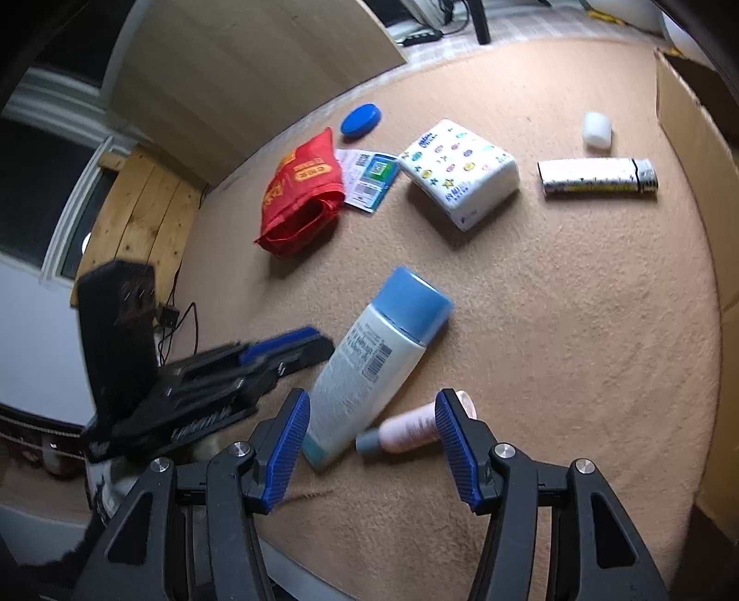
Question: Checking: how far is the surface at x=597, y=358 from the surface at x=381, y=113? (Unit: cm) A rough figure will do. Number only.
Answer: 30

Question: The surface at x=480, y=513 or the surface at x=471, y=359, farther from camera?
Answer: surface at x=471, y=359

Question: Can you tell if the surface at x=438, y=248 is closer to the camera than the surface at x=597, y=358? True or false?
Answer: False

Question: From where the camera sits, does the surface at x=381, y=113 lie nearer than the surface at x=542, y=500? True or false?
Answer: False

